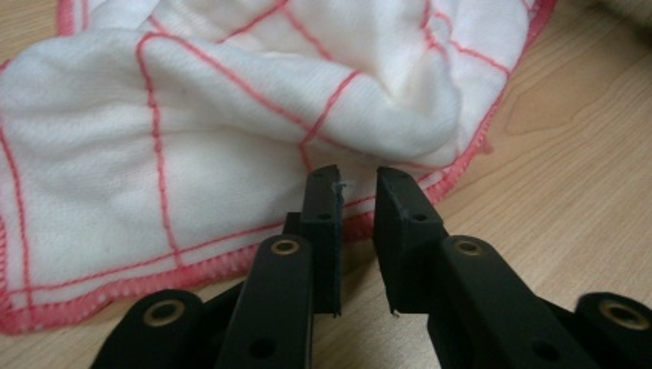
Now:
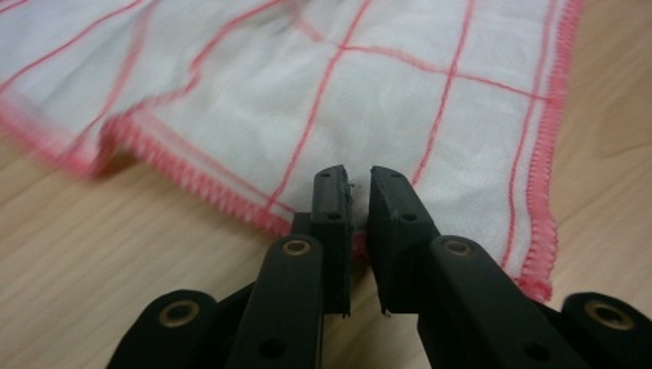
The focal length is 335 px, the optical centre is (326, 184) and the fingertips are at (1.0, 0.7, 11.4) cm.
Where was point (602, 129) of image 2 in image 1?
[510, 112]
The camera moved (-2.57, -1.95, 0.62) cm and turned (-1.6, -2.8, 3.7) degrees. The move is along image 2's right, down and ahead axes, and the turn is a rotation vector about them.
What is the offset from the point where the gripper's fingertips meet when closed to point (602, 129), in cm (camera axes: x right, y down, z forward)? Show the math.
In image 1: (510, 112)
Lens distortion: small
Corrected for the turn = (510, 112) rotated by (1.6, 2.8, -3.7) degrees = (528, 87)
Disparity in x = 528 − 602 = -74 px
Pixels from centre = 528 − 326 = 202 px
Depth = (focal length × move right − pixels from centre × move ahead) / disparity = (335 × (-2.57) − 202 × 0.62) / (-74) = (-860.95 − 125.24) / (-74) = -986.19 / (-74) = 13.3 cm
Right of the camera = (x − centre x) × depth / focal length = (602 − 326) × 13.3 / 335 = 11.0 cm
Down from the camera = (y − centre y) × depth / focal length = (129 − 184) × 13.3 / 335 = -2.2 cm
Offset = (right, down, depth) − fingertips = (11.0, -2.2, 13.3) − (1.0, 0.7, 11.4) = (10.0, -2.9, 1.9) cm
Between the fingers? no
